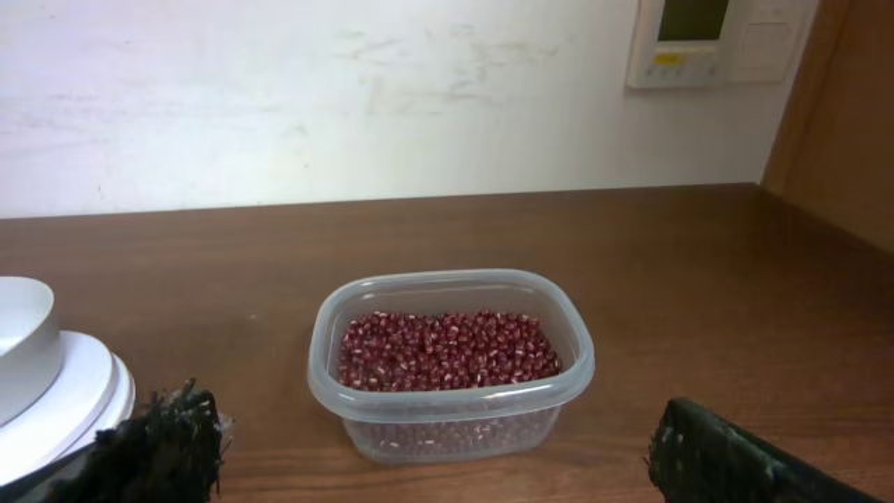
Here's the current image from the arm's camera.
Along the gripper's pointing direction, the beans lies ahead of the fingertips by 16.9 centimeters.
